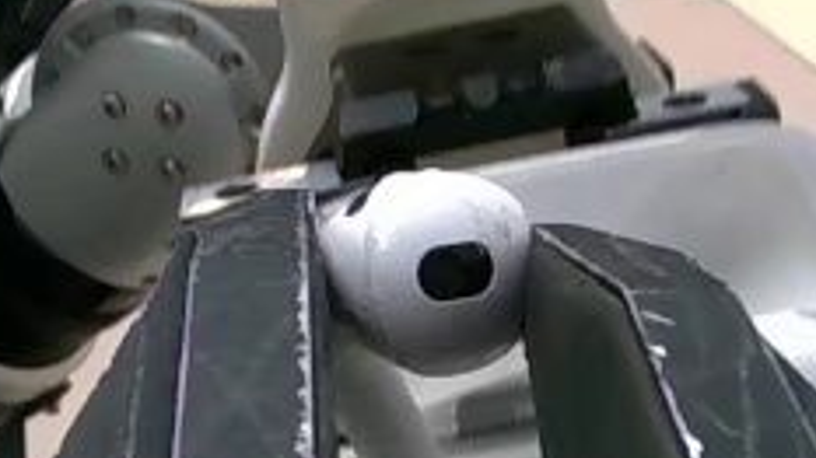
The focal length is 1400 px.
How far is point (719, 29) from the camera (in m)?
0.718
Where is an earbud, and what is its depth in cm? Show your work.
Position in the image: (429, 246)
Endpoints: (425, 173), (425, 375)
Span in pixels = 375 - 173 = 202 px
Actual span ≈ 1.5 cm
Depth = focal length × actual span / span in pixels = 1400 × 1.5 / 202 = 10.4 cm
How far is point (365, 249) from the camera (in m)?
0.097
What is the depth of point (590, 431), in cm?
8.1
